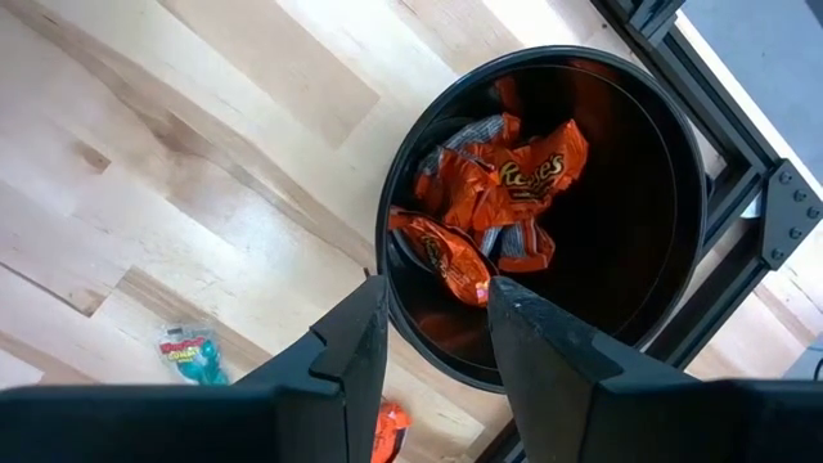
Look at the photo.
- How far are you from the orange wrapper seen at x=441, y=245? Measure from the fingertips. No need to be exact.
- ~5in
